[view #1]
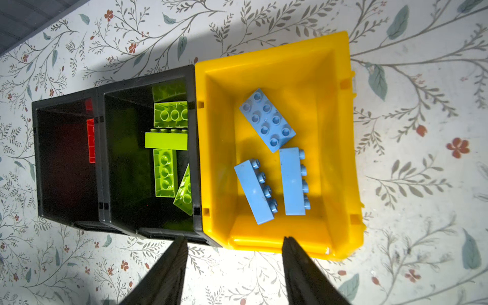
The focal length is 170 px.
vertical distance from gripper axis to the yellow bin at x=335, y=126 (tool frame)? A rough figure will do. Offset is 4 cm up.
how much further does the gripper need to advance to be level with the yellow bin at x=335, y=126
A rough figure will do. Looks like 6 cm.
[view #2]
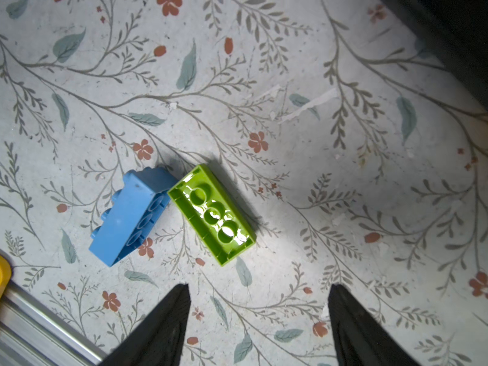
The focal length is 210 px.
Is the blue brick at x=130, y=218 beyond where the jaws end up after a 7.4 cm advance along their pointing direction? no
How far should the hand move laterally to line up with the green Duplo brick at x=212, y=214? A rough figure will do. My estimate is 4 cm to the left.
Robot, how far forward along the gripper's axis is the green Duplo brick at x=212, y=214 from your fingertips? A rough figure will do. Around 6 cm to go.
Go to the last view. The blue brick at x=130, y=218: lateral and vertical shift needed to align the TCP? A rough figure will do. Move the gripper 9 cm to the left and 1 cm up.
